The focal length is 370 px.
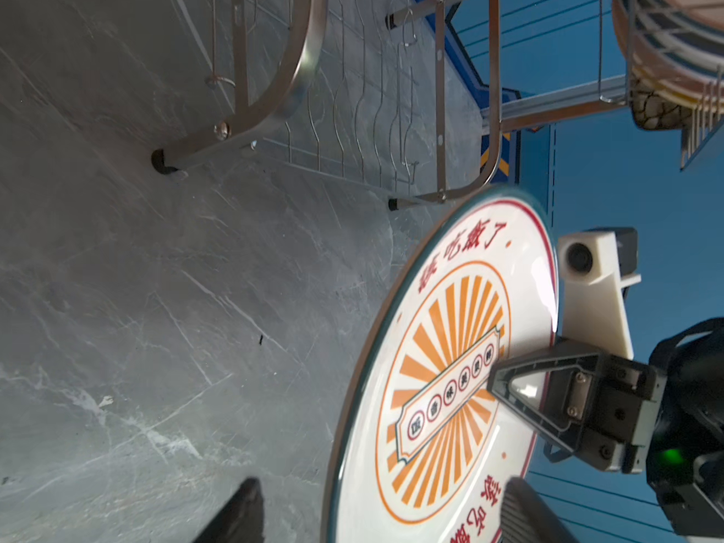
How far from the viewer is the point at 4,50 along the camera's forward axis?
0.210 m

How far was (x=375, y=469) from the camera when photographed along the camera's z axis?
0.139 m

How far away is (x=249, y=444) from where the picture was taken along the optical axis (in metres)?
0.328

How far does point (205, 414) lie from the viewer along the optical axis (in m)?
0.295

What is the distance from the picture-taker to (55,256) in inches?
8.82

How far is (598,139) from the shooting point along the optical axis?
781 mm

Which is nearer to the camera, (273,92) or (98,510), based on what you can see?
(273,92)

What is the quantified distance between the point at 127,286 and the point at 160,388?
7.0cm

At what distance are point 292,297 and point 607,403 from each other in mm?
274

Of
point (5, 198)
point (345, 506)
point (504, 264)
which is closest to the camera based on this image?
point (345, 506)

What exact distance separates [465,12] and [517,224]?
2.020 feet

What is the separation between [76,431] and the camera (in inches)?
9.02

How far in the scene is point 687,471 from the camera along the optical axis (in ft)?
0.813

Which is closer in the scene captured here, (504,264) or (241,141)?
(504,264)

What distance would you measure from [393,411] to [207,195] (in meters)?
0.230

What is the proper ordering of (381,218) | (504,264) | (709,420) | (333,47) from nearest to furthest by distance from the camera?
1. (504,264)
2. (709,420)
3. (333,47)
4. (381,218)

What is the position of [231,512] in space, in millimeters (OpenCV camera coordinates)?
(-27, 48, 79)

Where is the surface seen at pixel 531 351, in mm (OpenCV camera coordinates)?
(107, 48, 223)

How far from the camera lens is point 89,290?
236 mm

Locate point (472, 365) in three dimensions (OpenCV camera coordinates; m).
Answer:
(0.059, 0.047, 0.190)

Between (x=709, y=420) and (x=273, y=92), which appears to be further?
(x=709, y=420)

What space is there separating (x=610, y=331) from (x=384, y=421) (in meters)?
0.184

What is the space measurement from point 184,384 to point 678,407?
36.4cm
